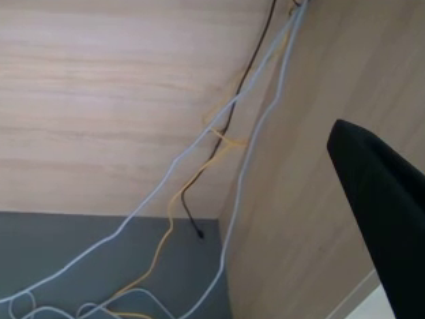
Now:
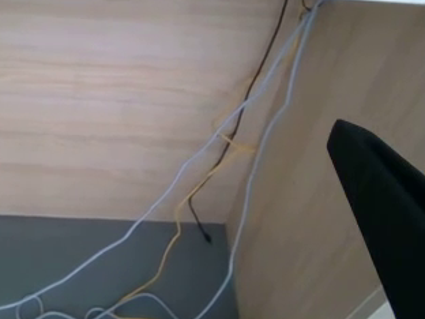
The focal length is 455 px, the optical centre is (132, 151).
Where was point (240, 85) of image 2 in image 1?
[231, 80]
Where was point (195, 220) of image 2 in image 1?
[187, 215]
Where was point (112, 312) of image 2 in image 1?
[104, 307]
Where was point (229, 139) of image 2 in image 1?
[221, 135]
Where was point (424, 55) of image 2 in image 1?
[409, 48]
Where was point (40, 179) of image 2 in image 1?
[33, 175]
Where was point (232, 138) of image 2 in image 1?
[223, 133]
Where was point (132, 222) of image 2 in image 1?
[124, 218]
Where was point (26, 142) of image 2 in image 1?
[19, 138]
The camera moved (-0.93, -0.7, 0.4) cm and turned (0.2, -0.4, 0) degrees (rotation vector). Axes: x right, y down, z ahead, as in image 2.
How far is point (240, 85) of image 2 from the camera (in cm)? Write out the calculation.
In image 1: (231, 80)
Lens distortion: small
With the camera's turn undone = (231, 80) rotated by (-0.2, 0.4, 0) degrees = (234, 82)
Shift in x = 234 - 240 = -6 px, too small to triangulate
Depth ≈ 91.7 cm
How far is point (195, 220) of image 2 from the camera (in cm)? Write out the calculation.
In image 1: (187, 215)
Lens distortion: small
With the camera's turn undone = (187, 215) rotated by (-0.2, 0.4, 0) degrees = (190, 217)
Shift in x = 190 - 195 = -5 px, too small to triangulate
Depth ≈ 123.3 cm
